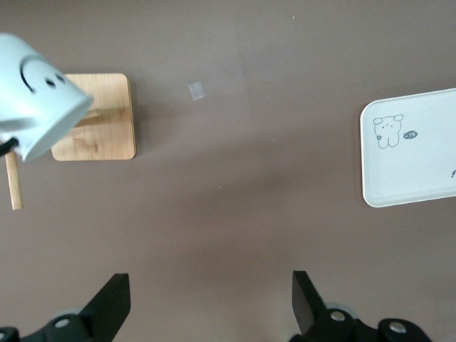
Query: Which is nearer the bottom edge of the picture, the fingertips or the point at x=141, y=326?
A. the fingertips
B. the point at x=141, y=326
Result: B. the point at x=141, y=326
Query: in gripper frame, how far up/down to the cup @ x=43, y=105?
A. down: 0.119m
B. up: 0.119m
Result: B. up: 0.119m
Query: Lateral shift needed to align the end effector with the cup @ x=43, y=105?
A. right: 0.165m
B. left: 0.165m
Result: B. left: 0.165m
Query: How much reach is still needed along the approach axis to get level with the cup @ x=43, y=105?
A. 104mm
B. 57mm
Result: A. 104mm
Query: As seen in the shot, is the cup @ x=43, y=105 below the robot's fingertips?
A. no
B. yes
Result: A. no
